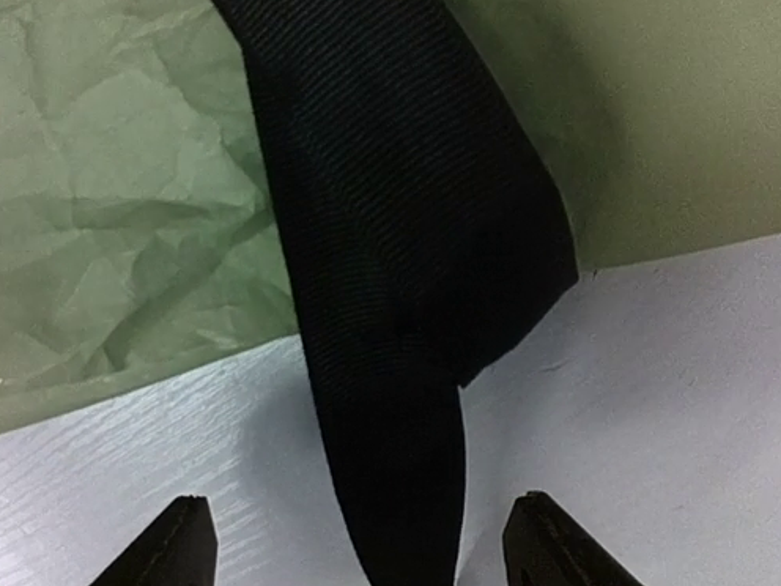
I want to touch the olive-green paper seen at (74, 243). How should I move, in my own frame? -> 4.7 cm to the left, 5.4 cm up, 1.0 cm forward.
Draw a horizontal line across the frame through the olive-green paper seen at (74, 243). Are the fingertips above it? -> No.
